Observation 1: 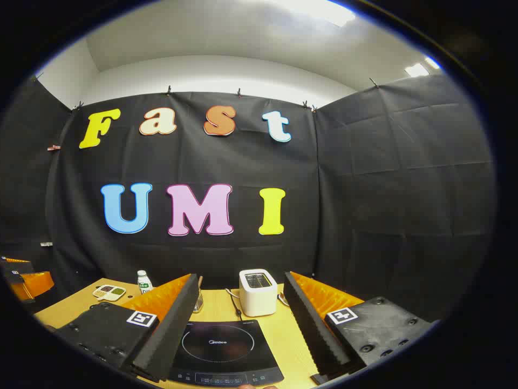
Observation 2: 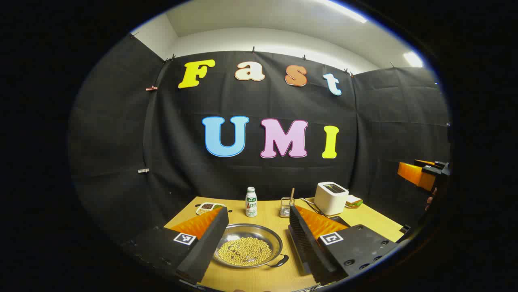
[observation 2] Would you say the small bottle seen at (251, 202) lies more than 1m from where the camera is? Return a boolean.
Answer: False
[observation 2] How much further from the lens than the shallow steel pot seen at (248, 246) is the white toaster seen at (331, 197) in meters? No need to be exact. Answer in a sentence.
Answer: The extra depth of the white toaster seen at (331, 197) over the shallow steel pot seen at (248, 246) is 0.16m.
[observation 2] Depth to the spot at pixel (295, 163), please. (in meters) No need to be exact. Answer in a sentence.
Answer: The distance between the lens and the spot at pixel (295, 163) is 0.92m.
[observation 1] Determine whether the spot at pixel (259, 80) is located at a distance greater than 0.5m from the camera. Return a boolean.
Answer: True
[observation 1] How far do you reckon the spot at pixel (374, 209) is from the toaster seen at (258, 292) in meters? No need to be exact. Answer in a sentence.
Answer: A straight line from the spot at pixel (374, 209) to the toaster seen at (258, 292) would be 0.77m long.
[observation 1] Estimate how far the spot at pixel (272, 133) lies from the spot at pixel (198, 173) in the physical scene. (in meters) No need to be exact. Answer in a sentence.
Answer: distance from the spot at pixel (198, 173) to the spot at pixel (272, 133) is roughly 0.59m
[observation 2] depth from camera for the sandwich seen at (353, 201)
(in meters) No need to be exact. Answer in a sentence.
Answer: Along the camera's viewing axis, the sandwich seen at (353, 201) is 0.57m out.
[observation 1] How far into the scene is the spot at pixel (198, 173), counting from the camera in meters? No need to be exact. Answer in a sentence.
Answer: Measured from the camera, the spot at pixel (198, 173) is 0.95m away.
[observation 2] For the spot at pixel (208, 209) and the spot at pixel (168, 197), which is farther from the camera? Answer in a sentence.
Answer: Between the spot at pixel (208, 209) and the spot at pixel (168, 197), the one lying at greater depth is the spot at pixel (168, 197).
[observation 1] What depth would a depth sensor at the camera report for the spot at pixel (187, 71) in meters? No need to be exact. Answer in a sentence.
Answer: From the lens, the spot at pixel (187, 71) is about 1.03m away.
